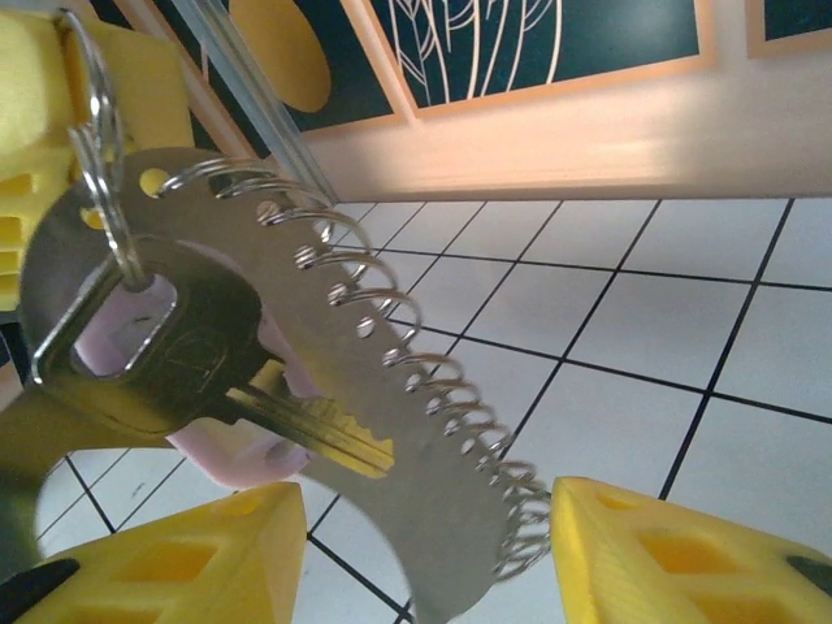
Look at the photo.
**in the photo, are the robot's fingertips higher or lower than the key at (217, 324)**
Lower

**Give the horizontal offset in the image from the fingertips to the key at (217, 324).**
Left: 0.028 m

